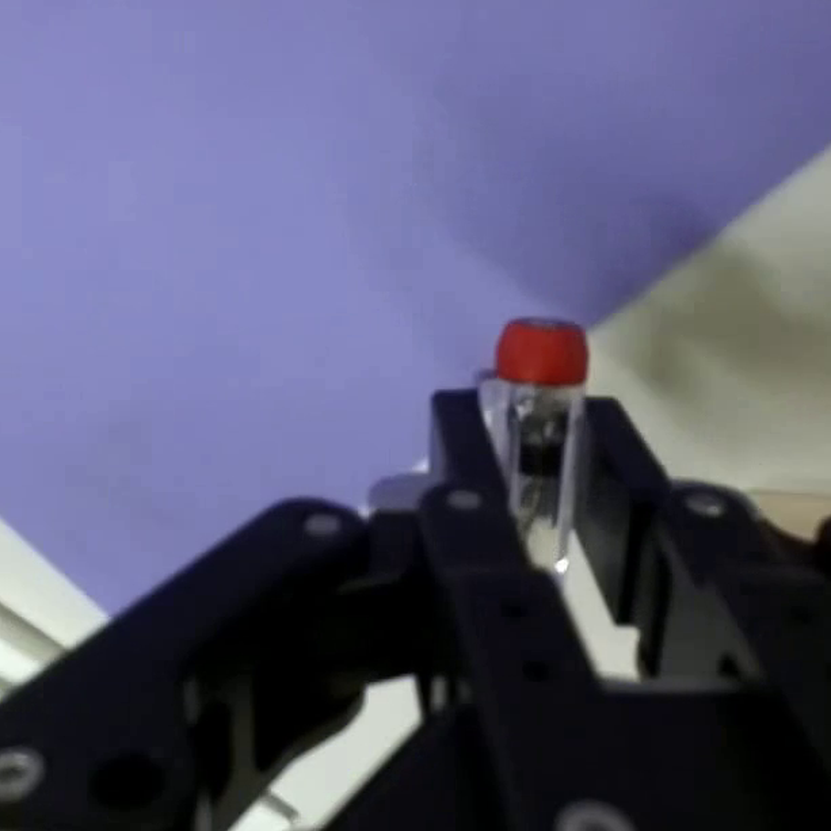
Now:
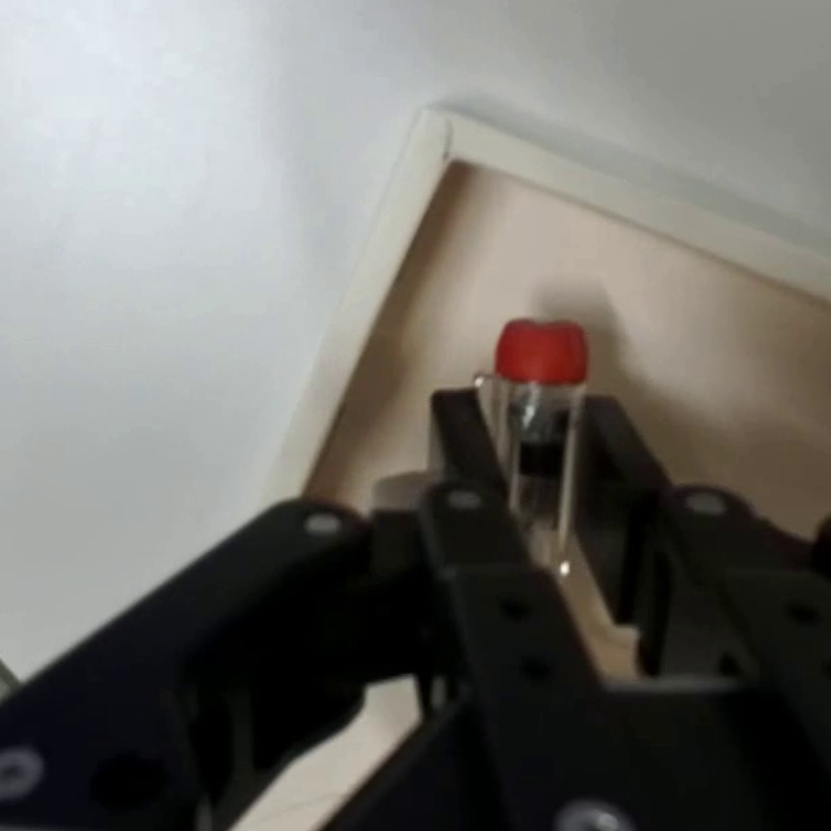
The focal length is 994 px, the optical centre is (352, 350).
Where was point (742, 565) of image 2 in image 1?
on the gripper
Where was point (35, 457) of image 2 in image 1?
hidden
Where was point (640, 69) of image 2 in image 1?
out of view
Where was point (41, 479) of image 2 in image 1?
hidden
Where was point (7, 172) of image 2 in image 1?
hidden
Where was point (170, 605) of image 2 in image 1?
on the gripper
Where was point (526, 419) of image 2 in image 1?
moved
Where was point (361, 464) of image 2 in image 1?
hidden
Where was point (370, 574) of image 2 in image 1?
on the gripper
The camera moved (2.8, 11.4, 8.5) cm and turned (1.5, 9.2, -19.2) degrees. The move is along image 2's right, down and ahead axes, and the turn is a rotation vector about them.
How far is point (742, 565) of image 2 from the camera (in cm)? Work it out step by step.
Same point in image 1: it moves with the camera, so can't triangulate
Estimated depth ≈ 11.1 cm
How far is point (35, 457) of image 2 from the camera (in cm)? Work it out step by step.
Same point in image 1: hidden, so can't triangulate
Estimated depth ≈ 21.4 cm
